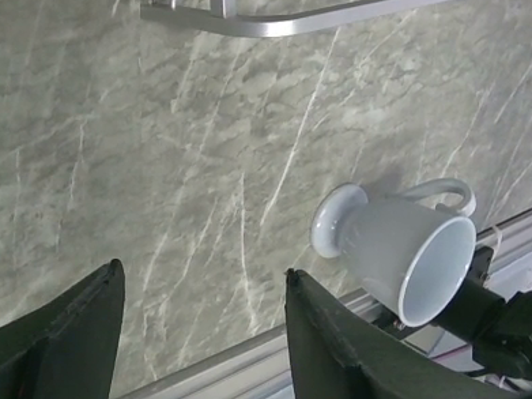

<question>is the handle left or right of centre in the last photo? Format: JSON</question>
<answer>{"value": "right"}</answer>
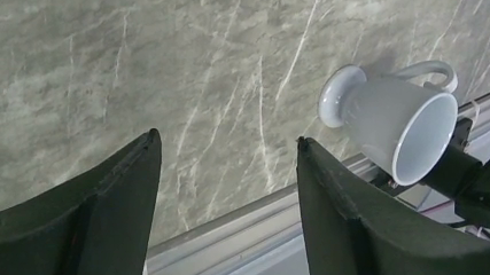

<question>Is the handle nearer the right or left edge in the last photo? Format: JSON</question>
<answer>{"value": "right"}</answer>
